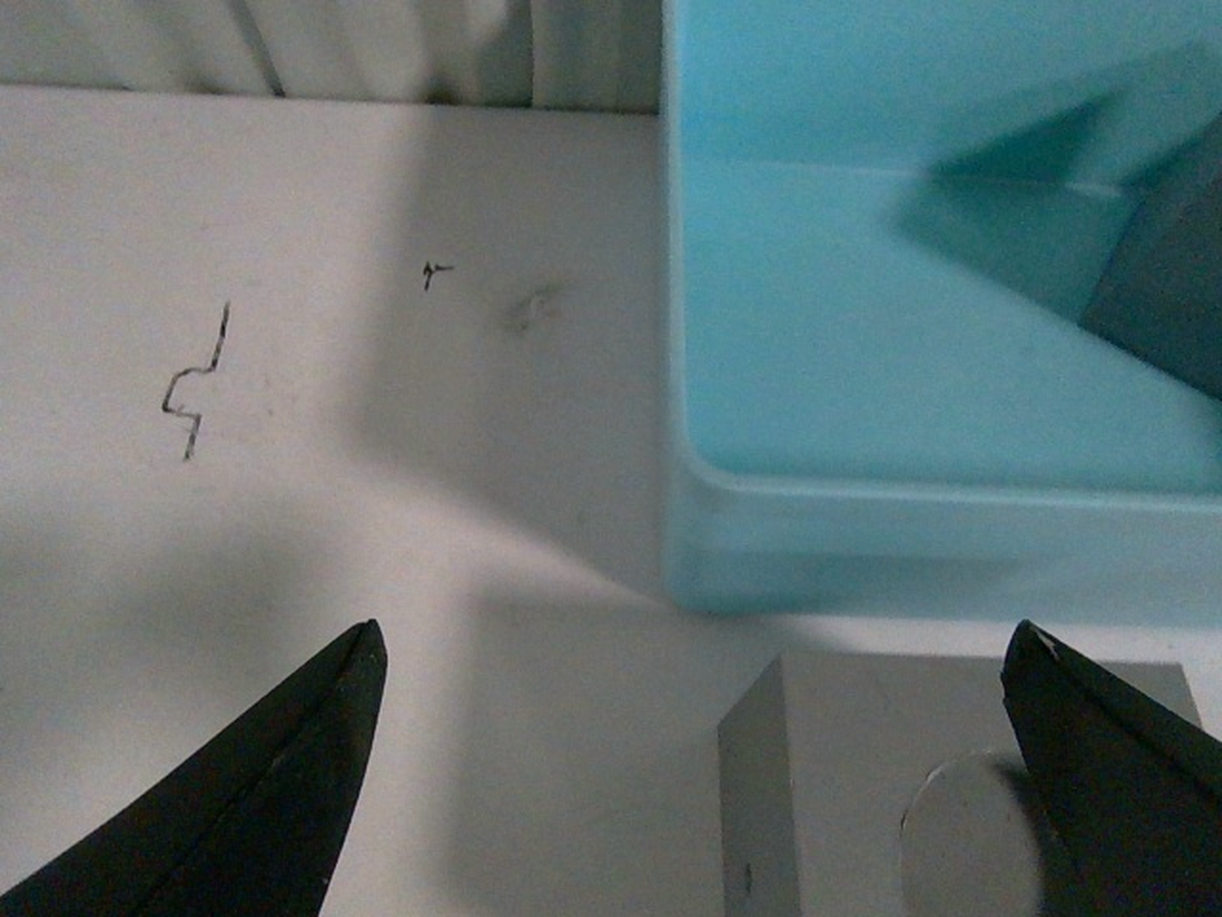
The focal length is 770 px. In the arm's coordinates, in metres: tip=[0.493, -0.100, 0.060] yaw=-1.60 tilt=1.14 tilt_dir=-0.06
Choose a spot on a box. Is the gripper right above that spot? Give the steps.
Box: at (905, 182)
Going straight down, the gripper lands at: (596, 825)
Gap right in the picture ≈ 0.136 m
Gap up in the picture ≈ 0.274 m
Picture right, in the arm's axes = (cos(yaw), sin(yaw)) = (cos(-1.60), sin(-1.60)) = (-0.029, -1.000)
Picture up, in the arm's axes = (-sin(yaw), cos(yaw)) = (1.000, -0.029)
Move = gap right × picture right + gap up × picture up = 0.136 × (-0.029, -1.000) + 0.274 × (1.000, -0.029) = (0.270, -0.144) m
New position = tip + move = (0.493, -0.100) + (0.270, -0.144) = (0.763, -0.244) m
Distance to move = √(0.270² + (-0.144)²) = 0.306 m
Lined up (within 0.02 m)? 0.306 ≥ 0.02, so no
